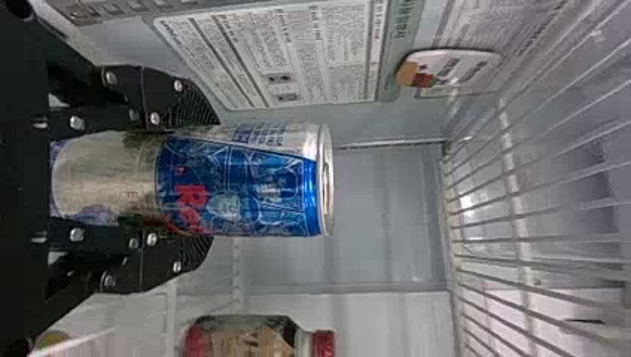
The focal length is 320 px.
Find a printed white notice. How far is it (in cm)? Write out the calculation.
Position in the image: (298, 58)
Endpoints: (184, 60), (380, 49)
Size in pixels = √((380 − 184)² + (60 − 49)²) = 196 px
Real size ≈ 13.8 cm
Depth = focal length × real size ÷ size in pixels = 320 × 13.8 ÷ 196 = 22.5 cm
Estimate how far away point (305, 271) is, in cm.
43.7
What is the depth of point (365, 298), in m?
0.41
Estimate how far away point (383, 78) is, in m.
0.26
